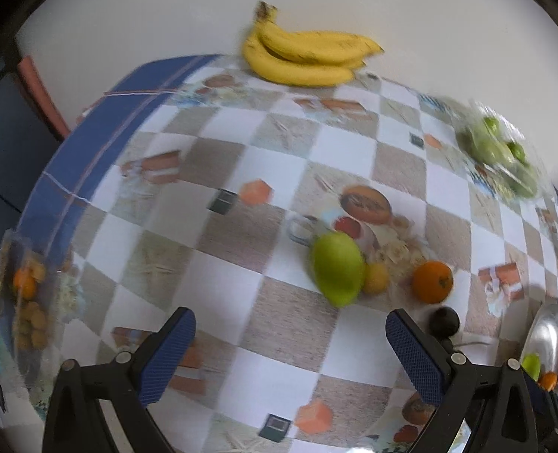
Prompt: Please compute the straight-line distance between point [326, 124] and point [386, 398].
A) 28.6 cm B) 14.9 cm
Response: A)

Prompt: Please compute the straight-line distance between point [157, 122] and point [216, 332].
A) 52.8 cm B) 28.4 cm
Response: B)

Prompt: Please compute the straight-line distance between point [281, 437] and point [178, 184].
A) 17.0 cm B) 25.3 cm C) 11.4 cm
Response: B)

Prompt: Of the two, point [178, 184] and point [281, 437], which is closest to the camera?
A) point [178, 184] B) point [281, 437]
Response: B)

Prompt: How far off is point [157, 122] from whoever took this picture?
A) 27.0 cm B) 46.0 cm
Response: A)

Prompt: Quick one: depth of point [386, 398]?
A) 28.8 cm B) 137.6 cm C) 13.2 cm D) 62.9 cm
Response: C)

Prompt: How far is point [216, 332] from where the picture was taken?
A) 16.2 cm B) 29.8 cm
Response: A)

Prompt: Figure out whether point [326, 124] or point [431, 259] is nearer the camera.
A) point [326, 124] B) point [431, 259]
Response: B)

